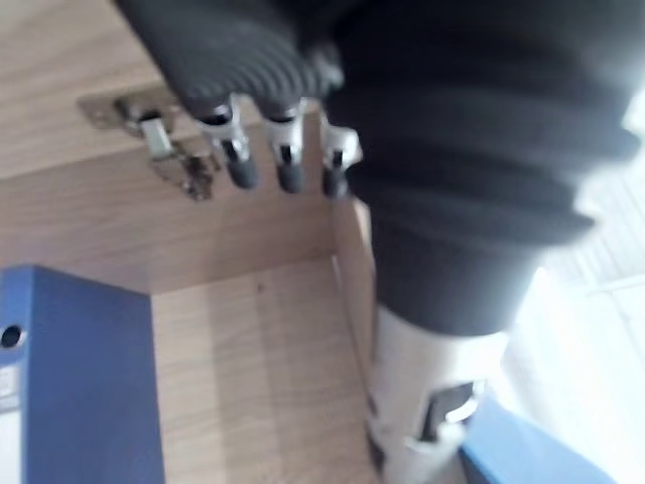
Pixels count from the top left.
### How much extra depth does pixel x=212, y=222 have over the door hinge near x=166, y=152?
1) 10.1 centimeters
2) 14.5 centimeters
2) 14.5 centimeters

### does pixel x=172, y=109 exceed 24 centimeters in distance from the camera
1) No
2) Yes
1) No

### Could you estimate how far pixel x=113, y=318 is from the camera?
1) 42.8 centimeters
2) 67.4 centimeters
1) 42.8 centimeters

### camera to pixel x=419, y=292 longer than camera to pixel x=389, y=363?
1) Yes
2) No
2) No

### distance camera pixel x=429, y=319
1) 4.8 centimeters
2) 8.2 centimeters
2) 8.2 centimeters

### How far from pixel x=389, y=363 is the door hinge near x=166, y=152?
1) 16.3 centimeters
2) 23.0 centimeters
1) 16.3 centimeters

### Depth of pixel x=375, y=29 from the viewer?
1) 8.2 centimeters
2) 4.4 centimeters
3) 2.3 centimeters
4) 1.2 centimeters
2) 4.4 centimeters

